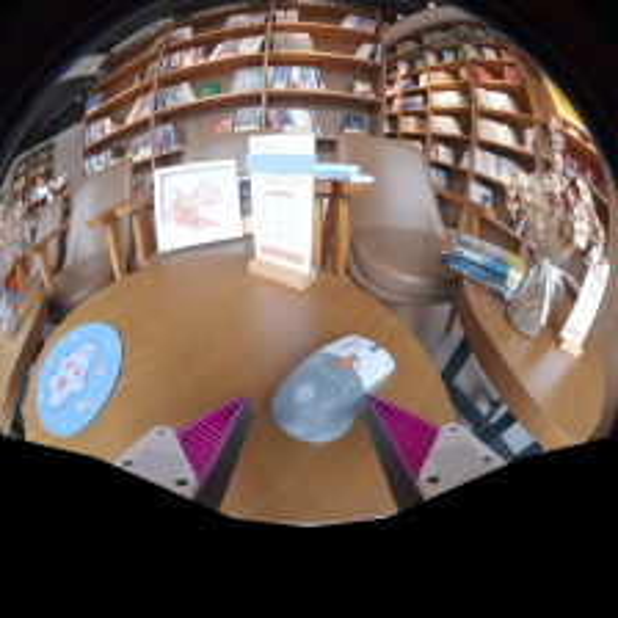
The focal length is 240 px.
Tell which is farther away: the point at [293, 222] or the point at [492, 200]. Answer: the point at [492, 200]
depth from camera for the point at [492, 340] Answer: 10.7 inches
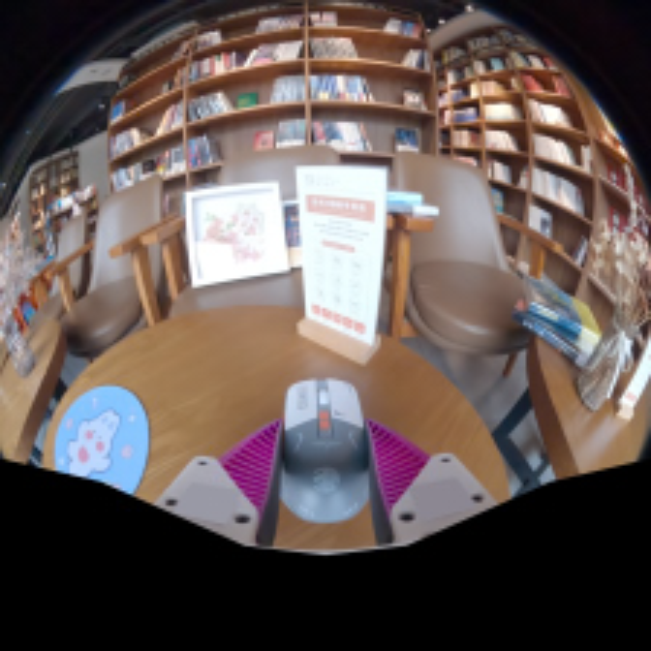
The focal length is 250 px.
Tell which is farther away: the point at [460, 495] or the point at [268, 225]. Answer: the point at [268, 225]
depth from camera for the point at [434, 260] Answer: 32.5 inches
